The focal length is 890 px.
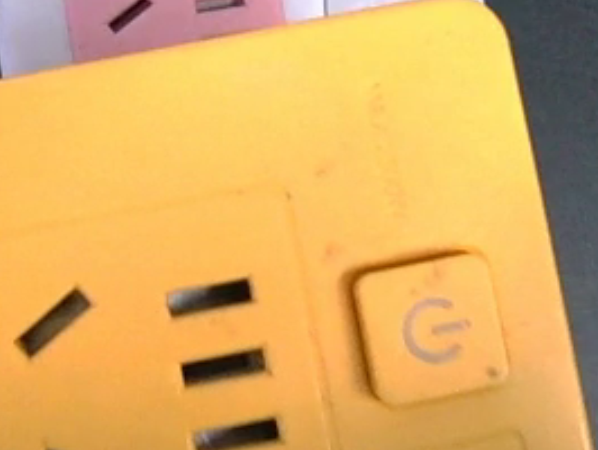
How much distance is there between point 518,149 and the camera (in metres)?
0.083

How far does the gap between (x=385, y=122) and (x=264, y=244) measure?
0.051ft

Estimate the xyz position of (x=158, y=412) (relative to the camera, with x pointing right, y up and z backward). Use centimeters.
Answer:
(-1.3, -1.7, -7.9)

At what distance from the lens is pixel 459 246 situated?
82 millimetres

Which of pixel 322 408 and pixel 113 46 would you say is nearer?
pixel 322 408

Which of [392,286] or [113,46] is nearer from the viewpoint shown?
[392,286]

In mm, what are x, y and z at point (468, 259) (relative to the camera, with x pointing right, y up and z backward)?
(15, -3, -81)

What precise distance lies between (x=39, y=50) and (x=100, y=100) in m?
0.062

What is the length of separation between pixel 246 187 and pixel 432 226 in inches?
0.68

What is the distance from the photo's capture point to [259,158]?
8.0 cm

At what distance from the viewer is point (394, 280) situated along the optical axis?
0.080 m

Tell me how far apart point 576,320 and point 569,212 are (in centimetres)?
2.1

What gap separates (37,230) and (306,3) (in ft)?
0.245

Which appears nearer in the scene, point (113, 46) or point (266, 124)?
point (266, 124)

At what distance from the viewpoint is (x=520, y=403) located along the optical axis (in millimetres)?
83

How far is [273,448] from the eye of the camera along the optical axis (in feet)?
0.262

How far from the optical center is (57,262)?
0.078 metres

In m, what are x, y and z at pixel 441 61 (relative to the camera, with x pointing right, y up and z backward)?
(0.013, 0.015, -0.083)

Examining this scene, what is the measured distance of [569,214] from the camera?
17.4 centimetres

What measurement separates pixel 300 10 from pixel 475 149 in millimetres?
64

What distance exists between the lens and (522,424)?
83mm
